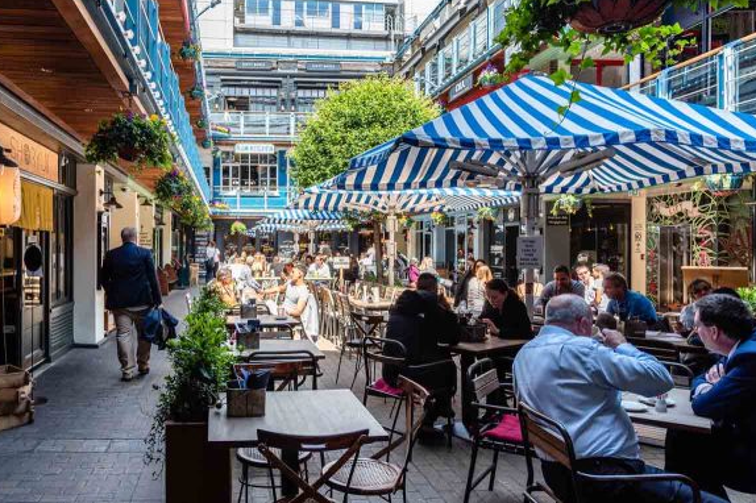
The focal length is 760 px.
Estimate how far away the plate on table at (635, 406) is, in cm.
444.9
